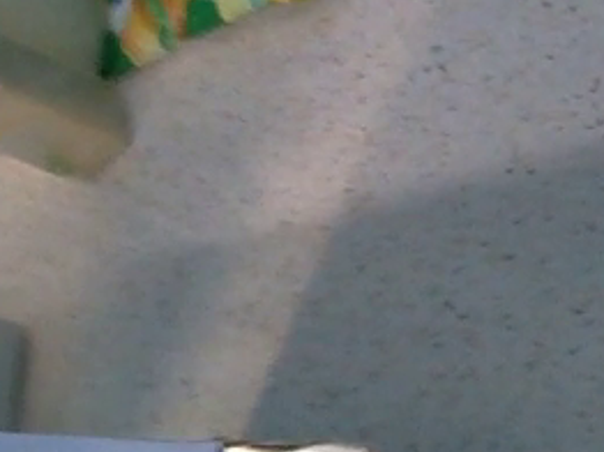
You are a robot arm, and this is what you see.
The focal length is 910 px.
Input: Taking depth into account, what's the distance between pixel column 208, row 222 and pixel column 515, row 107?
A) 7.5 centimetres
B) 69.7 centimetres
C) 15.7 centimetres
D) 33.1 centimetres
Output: C
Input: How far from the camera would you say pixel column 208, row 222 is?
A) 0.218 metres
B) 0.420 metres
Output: B
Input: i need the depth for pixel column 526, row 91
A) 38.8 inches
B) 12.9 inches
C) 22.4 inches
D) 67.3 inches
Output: B
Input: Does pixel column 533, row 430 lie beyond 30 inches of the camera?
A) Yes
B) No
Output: B
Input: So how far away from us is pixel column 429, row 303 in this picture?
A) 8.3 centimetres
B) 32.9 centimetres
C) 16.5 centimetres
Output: B
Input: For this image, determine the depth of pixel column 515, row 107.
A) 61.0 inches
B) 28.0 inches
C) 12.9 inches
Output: C
